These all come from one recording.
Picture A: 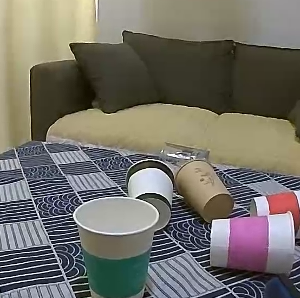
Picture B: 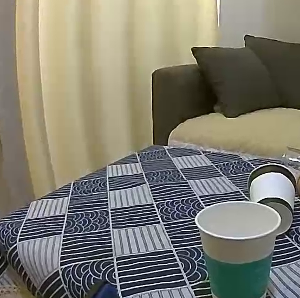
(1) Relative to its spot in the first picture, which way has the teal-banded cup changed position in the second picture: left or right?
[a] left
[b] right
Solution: b
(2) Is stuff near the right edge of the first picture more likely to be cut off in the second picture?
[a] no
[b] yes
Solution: b
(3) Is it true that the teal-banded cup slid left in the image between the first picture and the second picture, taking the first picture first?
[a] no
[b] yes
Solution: a
